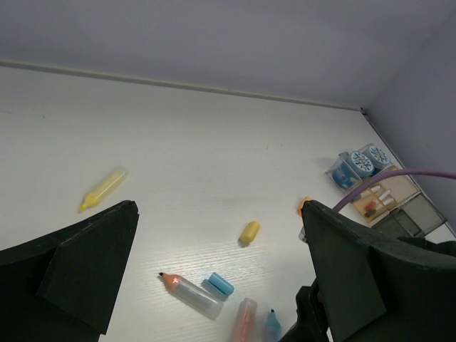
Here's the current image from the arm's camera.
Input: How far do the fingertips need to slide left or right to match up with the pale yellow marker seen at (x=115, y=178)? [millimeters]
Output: Roughly 185 mm to the left for the pale yellow marker seen at (x=115, y=178).
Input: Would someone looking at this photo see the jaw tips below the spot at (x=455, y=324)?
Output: No.
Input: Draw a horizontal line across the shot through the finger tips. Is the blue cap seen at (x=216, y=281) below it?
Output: Yes.
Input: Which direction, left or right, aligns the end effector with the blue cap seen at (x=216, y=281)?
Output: left
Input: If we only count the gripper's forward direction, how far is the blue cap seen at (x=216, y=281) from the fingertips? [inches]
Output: 2.2 in more.
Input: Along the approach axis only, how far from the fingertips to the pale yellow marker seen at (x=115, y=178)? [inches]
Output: 8.1 in from the fingertips.
